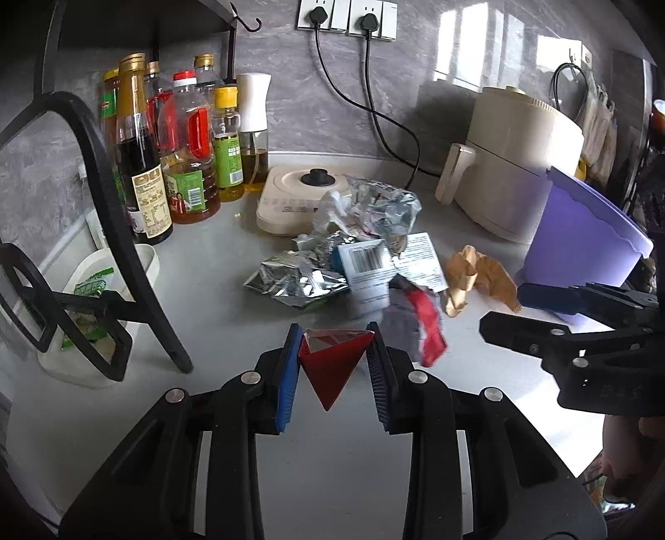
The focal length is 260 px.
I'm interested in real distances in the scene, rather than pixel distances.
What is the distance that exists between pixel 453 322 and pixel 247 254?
23.4 centimetres

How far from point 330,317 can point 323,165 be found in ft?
1.125

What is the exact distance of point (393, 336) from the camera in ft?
0.532

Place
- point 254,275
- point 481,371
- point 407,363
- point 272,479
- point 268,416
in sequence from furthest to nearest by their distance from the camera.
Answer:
point 254,275
point 481,371
point 272,479
point 407,363
point 268,416

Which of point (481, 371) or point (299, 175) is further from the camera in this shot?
point (299, 175)

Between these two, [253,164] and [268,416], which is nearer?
[268,416]

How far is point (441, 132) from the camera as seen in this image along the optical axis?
453 mm

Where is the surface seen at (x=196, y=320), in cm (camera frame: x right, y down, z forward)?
(-12.1, 4.9, 20.3)

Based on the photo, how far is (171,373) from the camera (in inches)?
6.25

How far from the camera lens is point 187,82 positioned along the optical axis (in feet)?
0.724

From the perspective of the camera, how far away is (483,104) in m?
0.323

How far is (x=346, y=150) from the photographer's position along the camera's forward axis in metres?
0.470

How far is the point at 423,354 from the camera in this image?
150 mm

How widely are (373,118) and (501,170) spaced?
255mm

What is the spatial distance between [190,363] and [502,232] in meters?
0.460

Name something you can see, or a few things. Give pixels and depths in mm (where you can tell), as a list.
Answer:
- tall cream air fryer [519, 166]: 292 mm
- red triangular carton scrap [333, 367]: 103 mm
- flat cream appliance [290, 199]: 340 mm
- white tub [144, 261]
- black wire rack [116, 233]

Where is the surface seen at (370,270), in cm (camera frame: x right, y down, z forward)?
(3.4, 0.3, 22.0)

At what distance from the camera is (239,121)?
0.329 metres
